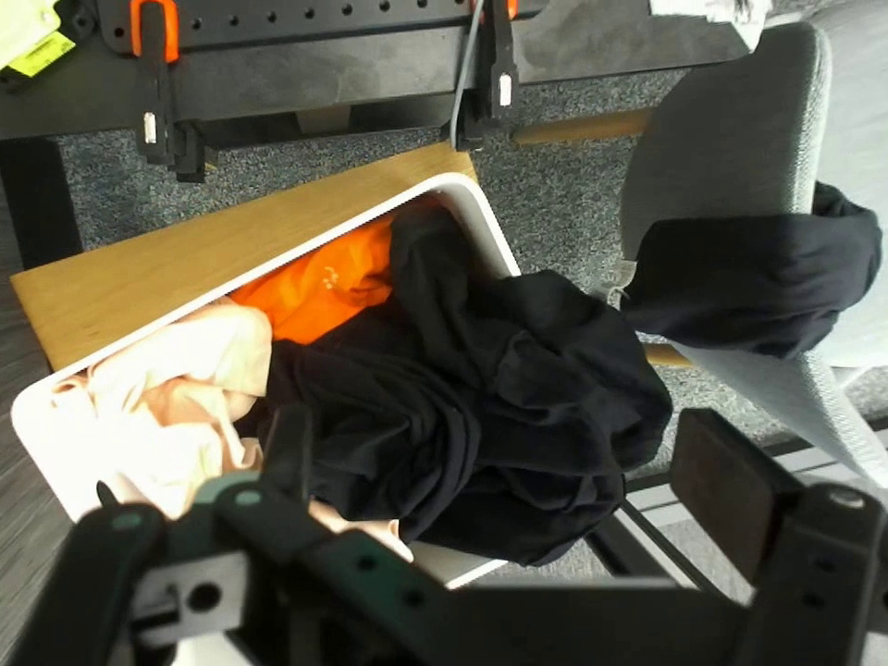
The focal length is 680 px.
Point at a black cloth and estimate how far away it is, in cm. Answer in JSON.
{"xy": [753, 277], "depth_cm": 53.4}
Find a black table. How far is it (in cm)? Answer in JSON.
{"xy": [346, 80], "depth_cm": 47.1}
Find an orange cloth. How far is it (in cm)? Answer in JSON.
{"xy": [327, 283], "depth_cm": 59.9}
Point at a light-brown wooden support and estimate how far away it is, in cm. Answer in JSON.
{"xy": [170, 269], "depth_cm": 62.8}
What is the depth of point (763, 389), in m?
0.63
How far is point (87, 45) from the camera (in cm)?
46.5
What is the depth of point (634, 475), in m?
1.41
